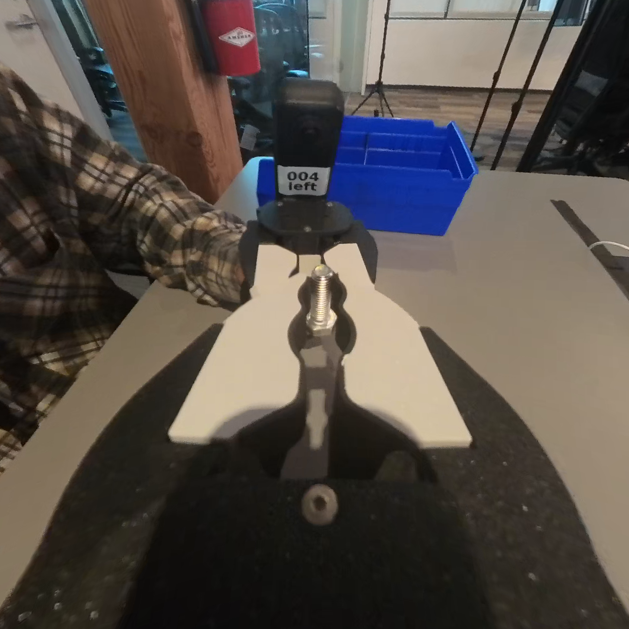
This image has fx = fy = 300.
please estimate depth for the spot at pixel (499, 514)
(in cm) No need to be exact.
Approximately 5 cm.
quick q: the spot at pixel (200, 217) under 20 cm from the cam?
no
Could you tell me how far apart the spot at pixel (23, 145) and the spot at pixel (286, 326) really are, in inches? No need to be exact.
Somewhere around 15 in.
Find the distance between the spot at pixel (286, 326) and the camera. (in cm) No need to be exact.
Estimated at 9 cm.
